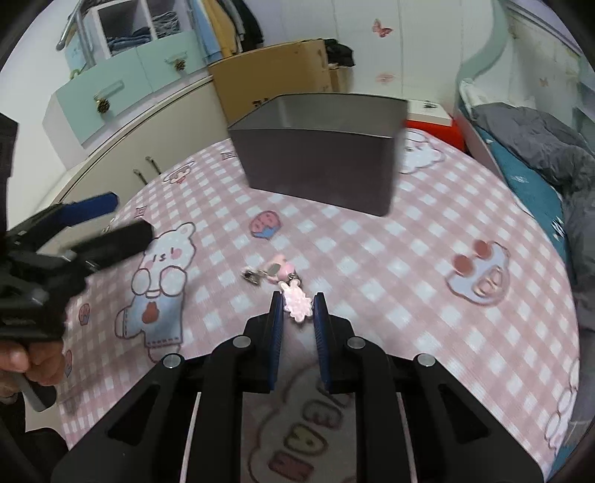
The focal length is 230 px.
<question>Point to the metal clasp. Return JSON.</question>
<answer>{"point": [251, 276]}</answer>
<question>Where in the image do you see a pink charm, and how far from the camera (in centimeters)? Return JSON.</question>
<answer>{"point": [296, 303], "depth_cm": 13.3}</answer>
<question>Need depth of the dark grey open box located at (323, 148) from the camera. Measure in centimeters. Return JSON.</question>
<answer>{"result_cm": 14.8}</answer>
<question>Can you see the pink checked tablecloth? Return JSON.</question>
<answer>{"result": true}</answer>
<question>What distance separates the point at (293, 158) from the camera, in centimeters? Return JSON.</question>
<answer>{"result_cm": 16.9}</answer>
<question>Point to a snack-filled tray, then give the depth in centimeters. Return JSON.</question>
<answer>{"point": null, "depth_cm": null}</answer>
